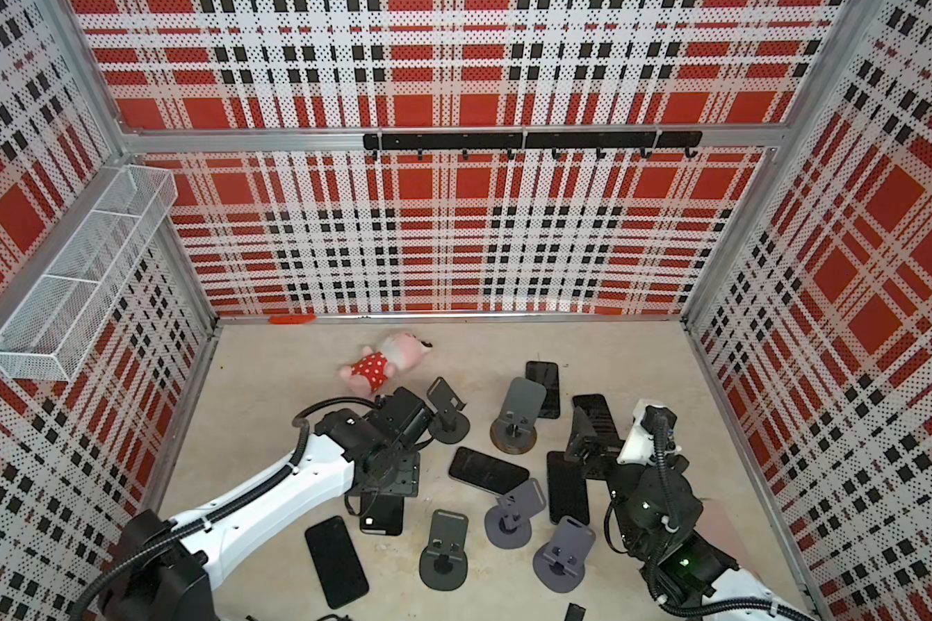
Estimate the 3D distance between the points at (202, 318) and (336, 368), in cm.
39.7
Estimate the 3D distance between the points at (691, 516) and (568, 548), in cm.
28.0
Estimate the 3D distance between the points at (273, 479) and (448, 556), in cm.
41.8
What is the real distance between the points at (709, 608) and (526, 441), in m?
0.495
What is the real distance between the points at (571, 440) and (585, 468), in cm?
4.8
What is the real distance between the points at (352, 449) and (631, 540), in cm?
36.1
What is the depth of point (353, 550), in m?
0.876
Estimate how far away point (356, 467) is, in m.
0.552
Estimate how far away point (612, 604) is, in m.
0.819
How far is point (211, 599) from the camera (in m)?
0.430
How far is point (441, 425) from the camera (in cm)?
102.2
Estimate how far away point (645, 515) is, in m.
0.586
